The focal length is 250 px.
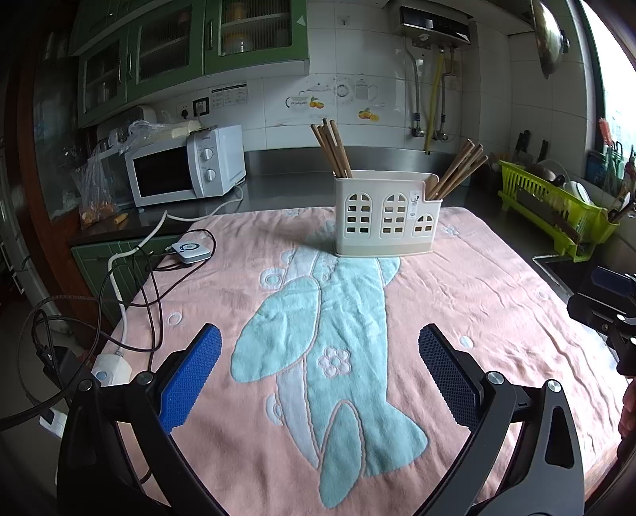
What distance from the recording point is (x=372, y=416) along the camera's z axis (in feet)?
0.650

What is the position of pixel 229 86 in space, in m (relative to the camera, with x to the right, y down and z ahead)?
(-0.423, -0.787, 0.876)

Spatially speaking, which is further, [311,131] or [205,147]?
[311,131]

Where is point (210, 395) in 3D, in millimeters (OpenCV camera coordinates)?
(-117, 148, 212)

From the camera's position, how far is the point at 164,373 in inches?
2.61

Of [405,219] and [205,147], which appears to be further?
[205,147]

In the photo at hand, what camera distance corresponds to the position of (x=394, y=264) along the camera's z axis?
416mm

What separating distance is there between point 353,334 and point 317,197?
56.8cm

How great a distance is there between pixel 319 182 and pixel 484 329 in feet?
2.646

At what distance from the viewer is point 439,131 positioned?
0.992m

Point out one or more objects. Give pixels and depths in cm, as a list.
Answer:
- white microwave (183,167): 73.2 cm
- small white hub (191,250): 43.0 cm
- pink towel (477,302): 32.0 cm
- cream utensil holder (386,214): 39.6 cm

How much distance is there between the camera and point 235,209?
0.694m

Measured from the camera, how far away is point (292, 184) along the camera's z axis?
3.016ft

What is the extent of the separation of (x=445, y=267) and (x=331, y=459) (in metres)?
0.360

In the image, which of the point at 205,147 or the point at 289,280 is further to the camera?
the point at 205,147

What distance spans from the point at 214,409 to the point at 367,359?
178mm

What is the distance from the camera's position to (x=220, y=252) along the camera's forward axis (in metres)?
0.464

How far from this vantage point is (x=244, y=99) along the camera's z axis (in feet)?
3.014
